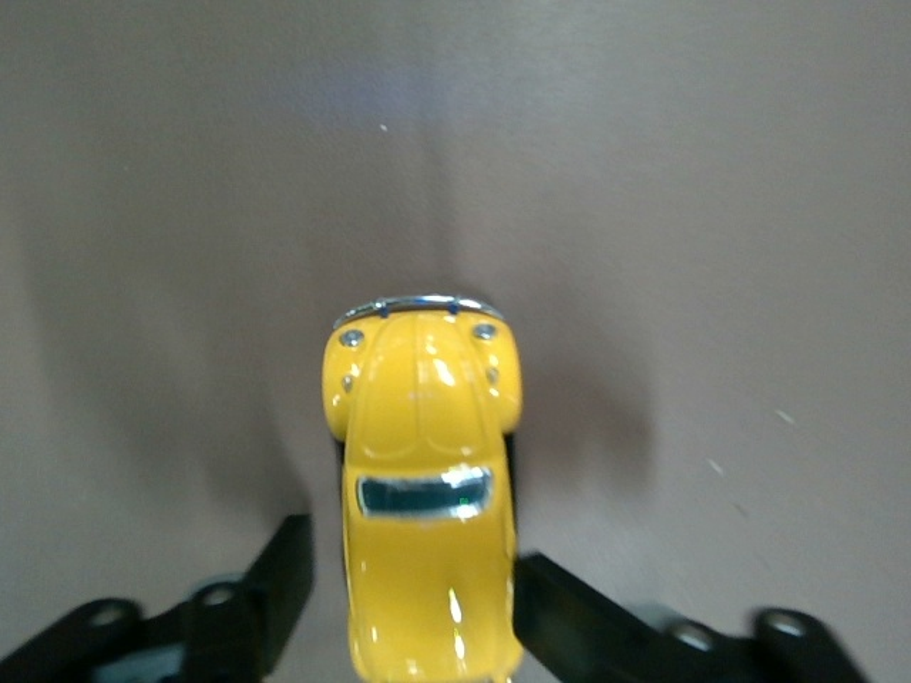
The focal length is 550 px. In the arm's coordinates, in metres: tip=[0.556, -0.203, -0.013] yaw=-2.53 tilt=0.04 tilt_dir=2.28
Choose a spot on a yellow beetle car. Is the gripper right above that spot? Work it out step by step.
Yellow beetle car: pixel (422, 376)
Spot straight below the gripper: (422, 544)
Error right in the picture ~ 0.003 m
Error up in the picture ~ 0.059 m
Picture right, in the arm's axes = (cos(yaw), sin(yaw)) = (cos(-2.53), sin(-2.53)) = (-0.819, -0.574)
Picture up, in the arm's axes = (-sin(yaw), cos(yaw)) = (0.574, -0.819)
Move = error right * picture right + error up * picture up = 0.003 * (-0.819, -0.574) + 0.059 * (0.574, -0.819) = (0.031, -0.050) m
Goal = tip + move = (0.556, -0.203) + (0.031, -0.050) = (0.587, -0.253) m
Length of the move = sqrt(0.031**2 + (-0.050)**2) = 0.059 m
Lined up (within 0.02 m)? 0.059 >= 0.02, so no
